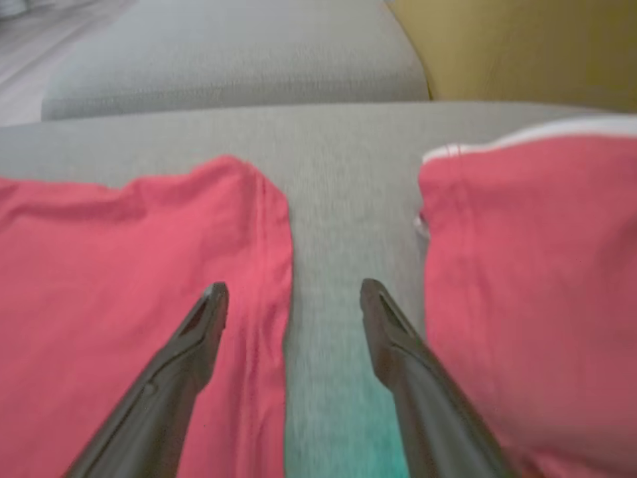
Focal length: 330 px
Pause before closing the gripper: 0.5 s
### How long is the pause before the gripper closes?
0.5 s

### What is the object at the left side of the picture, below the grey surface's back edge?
A red cloth

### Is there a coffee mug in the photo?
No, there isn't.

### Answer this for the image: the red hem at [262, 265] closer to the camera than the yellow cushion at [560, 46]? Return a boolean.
True

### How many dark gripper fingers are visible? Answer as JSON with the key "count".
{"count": 2}

